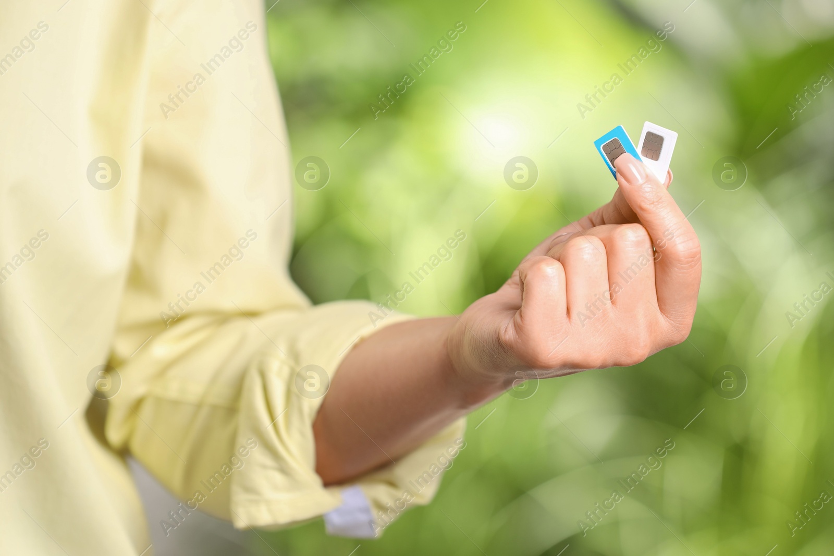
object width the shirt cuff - 12 cm.
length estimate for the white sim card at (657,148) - 2 cm.
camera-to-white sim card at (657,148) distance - 30 cm.
